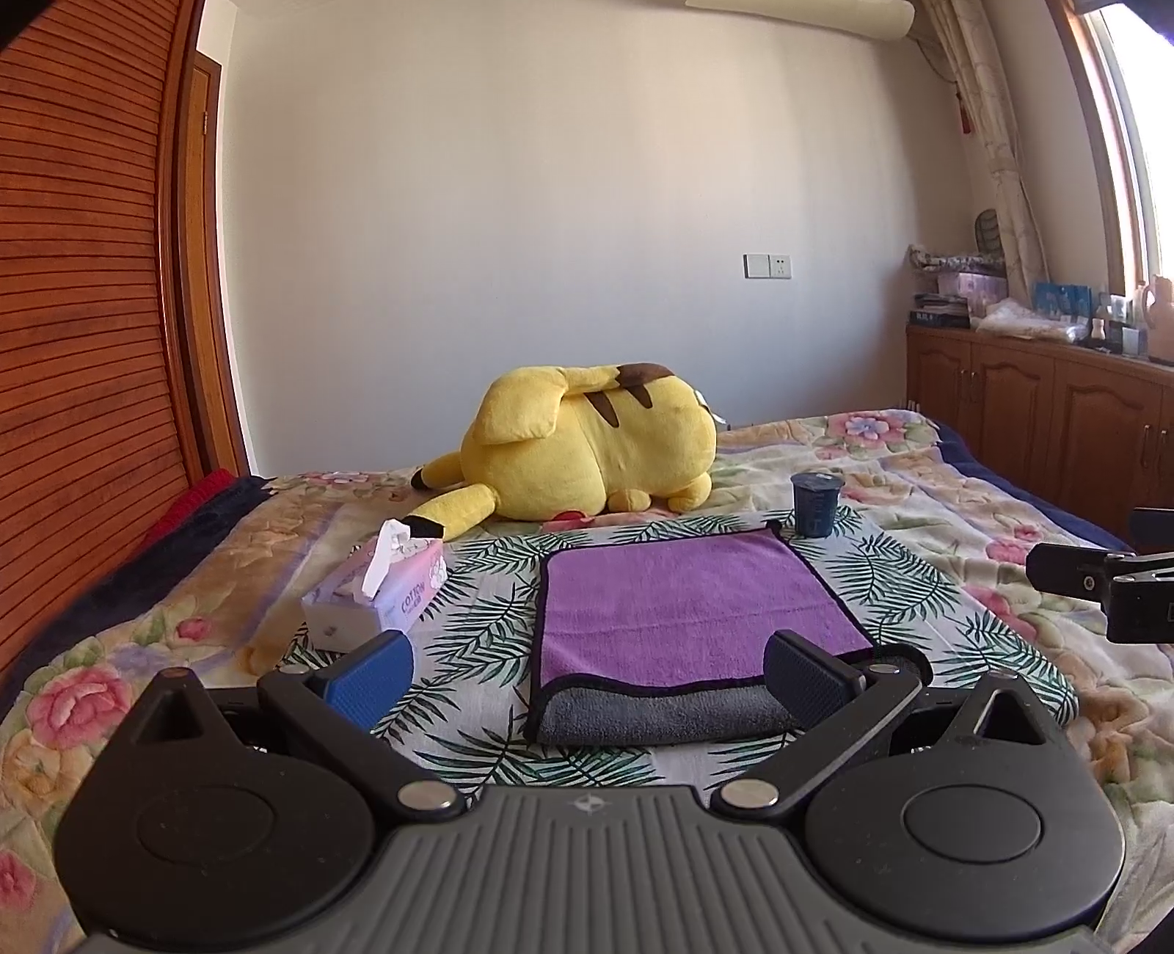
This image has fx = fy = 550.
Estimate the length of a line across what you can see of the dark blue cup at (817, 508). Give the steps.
Real span ≈ 7.7 cm
Opposite edges: (817, 472), (817, 537)
Apparent span = 537 - 472 = 65 px
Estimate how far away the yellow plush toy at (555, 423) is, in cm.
78.7
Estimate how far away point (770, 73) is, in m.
1.38
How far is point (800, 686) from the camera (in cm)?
11.3
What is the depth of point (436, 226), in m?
1.52
